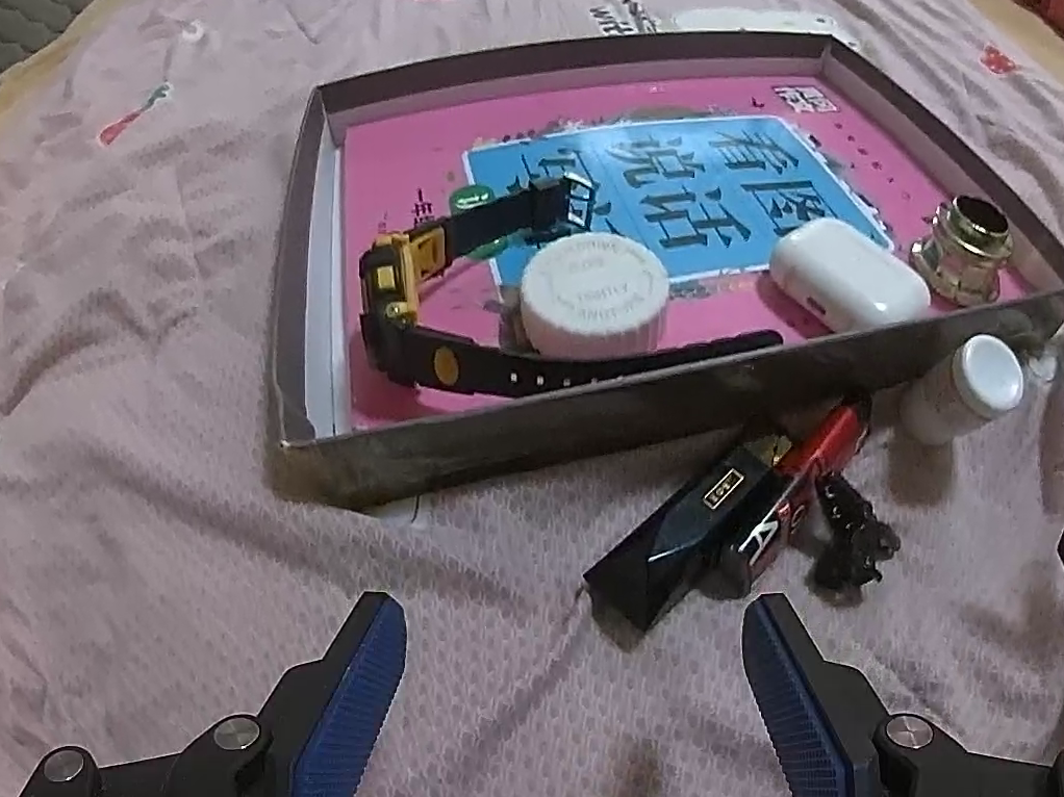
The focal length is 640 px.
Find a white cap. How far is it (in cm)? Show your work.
Pixel: (591, 297)
Opposite edges: (518, 296), (668, 296)
Size in pixels = 668 − 518 = 150 px
Actual size ≈ 4.8 cm
Distance from the camera = focal length × actual size ÷ size in pixels = 640 × 4.8 ÷ 150 = 20.5 cm
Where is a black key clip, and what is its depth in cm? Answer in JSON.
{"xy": [846, 541], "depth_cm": 17.8}
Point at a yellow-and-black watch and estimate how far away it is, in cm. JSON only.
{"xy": [409, 291], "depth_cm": 18.0}
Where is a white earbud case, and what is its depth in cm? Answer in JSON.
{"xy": [846, 271], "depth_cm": 20.6}
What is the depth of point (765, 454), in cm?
19.2
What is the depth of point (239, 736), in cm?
7.0
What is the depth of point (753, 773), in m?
0.15
